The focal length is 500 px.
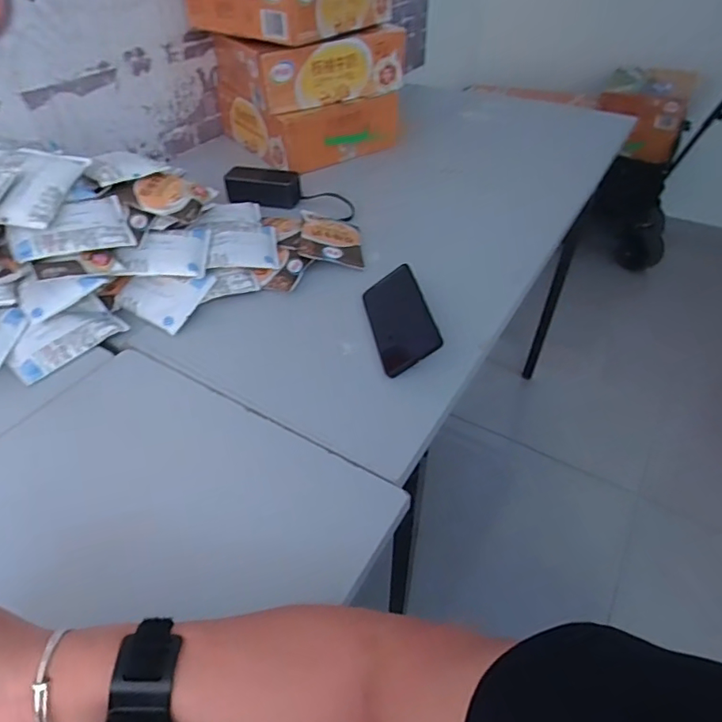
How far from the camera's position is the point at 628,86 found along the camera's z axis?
1865 millimetres

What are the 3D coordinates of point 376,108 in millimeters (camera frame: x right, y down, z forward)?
(32, -525, 1038)

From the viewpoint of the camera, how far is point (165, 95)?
1.007 meters

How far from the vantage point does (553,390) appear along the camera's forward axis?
1721 millimetres

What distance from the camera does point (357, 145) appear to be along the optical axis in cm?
106.7

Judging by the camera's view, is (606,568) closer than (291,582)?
No

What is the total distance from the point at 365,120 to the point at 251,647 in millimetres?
993

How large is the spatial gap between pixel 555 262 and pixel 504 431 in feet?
1.983

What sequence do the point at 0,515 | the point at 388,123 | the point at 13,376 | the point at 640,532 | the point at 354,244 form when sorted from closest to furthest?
the point at 0,515, the point at 13,376, the point at 354,244, the point at 388,123, the point at 640,532

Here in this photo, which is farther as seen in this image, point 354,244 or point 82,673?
point 354,244

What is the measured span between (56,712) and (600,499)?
1.404m

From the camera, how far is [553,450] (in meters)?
1.724

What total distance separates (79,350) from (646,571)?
4.882ft

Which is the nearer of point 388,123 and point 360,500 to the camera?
point 360,500

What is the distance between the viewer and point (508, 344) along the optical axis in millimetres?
1605

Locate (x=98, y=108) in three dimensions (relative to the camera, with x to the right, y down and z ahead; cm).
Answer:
(-46.7, -45.1, 89.1)

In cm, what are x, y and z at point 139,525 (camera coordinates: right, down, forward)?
(-22.7, 16.9, 51.4)

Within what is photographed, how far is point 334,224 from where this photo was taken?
31.02 inches

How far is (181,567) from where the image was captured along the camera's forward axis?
0.514m

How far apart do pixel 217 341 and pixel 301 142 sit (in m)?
0.520

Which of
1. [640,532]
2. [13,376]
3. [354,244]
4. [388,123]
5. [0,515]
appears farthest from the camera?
[640,532]

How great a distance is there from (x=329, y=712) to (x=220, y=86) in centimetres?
117.5

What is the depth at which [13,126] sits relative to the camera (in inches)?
31.17
